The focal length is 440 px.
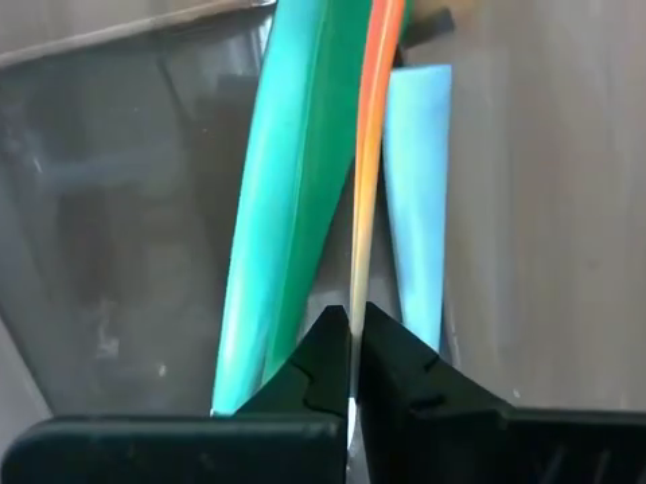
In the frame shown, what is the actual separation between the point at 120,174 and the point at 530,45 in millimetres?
116

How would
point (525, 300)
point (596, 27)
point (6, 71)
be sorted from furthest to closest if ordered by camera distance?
point (525, 300) → point (596, 27) → point (6, 71)

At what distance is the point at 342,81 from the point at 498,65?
5.1cm

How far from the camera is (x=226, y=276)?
12.2 cm

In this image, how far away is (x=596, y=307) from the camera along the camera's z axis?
0.500 ft

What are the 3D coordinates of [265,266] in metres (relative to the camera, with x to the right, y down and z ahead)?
(-0.014, 0.006, 0.103)

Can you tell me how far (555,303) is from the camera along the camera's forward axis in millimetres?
148

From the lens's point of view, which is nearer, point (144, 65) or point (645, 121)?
point (144, 65)

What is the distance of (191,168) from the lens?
112 mm

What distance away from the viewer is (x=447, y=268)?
0.444ft

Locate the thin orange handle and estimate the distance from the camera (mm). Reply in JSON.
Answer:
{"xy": [372, 148], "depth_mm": 91}

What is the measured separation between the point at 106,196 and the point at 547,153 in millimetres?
125

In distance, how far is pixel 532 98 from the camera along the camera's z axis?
126 mm

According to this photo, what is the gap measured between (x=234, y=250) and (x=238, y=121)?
34 mm

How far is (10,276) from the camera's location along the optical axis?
0.110 meters

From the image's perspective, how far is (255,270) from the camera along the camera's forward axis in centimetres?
10.3

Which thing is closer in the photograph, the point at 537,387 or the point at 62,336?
the point at 62,336

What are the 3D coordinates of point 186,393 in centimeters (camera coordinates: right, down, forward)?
(-4.1, 4.6, 12.9)
